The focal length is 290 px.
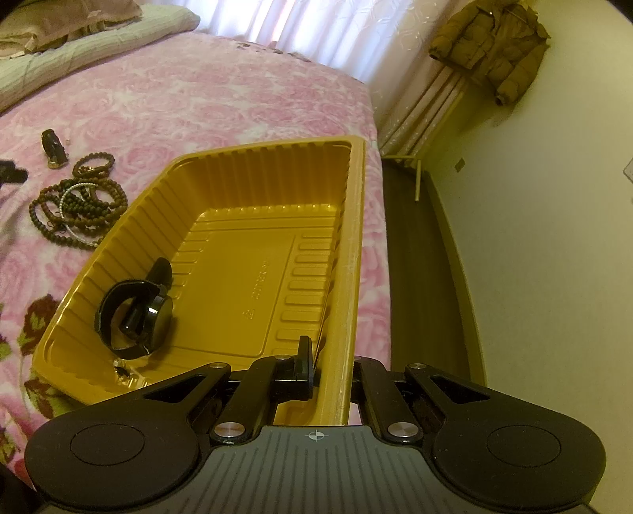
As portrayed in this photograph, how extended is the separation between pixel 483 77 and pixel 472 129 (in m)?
0.451

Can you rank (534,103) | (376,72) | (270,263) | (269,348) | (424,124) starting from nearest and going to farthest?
(269,348), (270,263), (534,103), (376,72), (424,124)

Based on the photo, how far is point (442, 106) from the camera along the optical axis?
5.058 ft

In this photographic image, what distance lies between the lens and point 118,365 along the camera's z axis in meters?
0.181

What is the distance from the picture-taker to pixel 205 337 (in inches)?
8.21

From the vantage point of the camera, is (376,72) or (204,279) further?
(376,72)

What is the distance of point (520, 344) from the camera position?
919mm

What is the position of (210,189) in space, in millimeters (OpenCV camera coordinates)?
(-116, -92, 301)

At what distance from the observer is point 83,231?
24.0 cm

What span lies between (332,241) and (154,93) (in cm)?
55.8

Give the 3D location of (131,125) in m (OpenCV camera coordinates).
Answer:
(-0.310, -0.246, 0.379)

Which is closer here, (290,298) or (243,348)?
(243,348)

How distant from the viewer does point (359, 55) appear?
142.7 cm

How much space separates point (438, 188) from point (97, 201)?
200.8cm

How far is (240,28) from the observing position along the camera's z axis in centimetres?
132.2

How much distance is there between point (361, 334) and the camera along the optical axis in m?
0.298

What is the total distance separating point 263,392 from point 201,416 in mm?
18

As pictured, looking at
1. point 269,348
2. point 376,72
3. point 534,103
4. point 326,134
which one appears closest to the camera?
point 269,348

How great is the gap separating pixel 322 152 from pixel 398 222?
1398 mm

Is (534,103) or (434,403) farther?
(534,103)

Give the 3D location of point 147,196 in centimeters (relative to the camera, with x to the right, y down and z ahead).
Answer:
(-15.9, -7.3, 24.1)

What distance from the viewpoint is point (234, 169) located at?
11.25 inches

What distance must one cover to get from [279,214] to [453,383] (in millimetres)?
251
